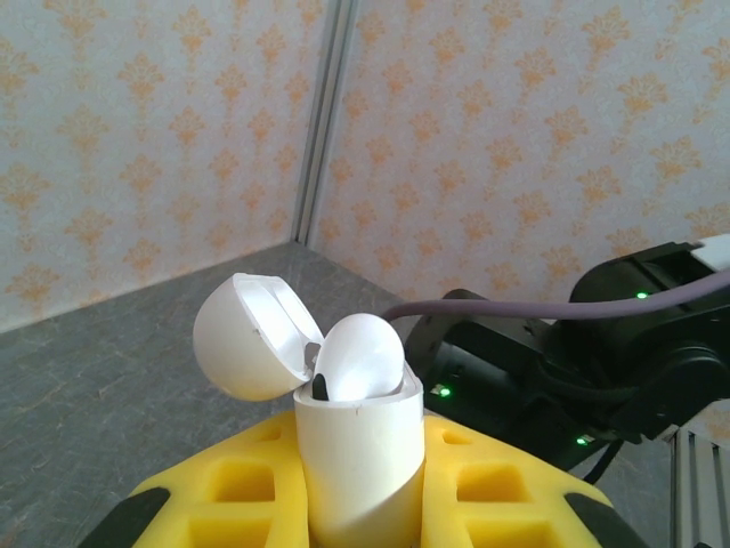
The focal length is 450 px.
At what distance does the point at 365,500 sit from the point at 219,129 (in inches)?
27.52

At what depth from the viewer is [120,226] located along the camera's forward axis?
2.012ft

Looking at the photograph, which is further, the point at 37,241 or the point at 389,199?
the point at 389,199

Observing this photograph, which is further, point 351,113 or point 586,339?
point 351,113

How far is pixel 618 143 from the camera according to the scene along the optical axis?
60.0 cm

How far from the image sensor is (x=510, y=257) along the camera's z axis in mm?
723

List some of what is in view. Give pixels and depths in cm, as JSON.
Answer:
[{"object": "white charging case", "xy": [356, 458], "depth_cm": 6.4}]

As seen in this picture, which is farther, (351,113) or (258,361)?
(351,113)

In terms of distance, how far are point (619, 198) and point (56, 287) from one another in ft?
2.50

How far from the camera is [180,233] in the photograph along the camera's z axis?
2.307ft

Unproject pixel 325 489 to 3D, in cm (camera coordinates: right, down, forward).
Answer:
(-0.5, 3.2, 6.6)

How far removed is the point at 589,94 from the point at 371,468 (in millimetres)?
678

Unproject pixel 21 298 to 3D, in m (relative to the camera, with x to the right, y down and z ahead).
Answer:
(-0.414, 0.029, 0.544)

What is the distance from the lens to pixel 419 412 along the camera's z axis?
69mm

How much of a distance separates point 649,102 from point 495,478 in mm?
662

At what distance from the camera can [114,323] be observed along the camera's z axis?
0.57 m

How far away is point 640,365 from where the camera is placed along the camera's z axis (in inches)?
8.35

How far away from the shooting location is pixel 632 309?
208 millimetres
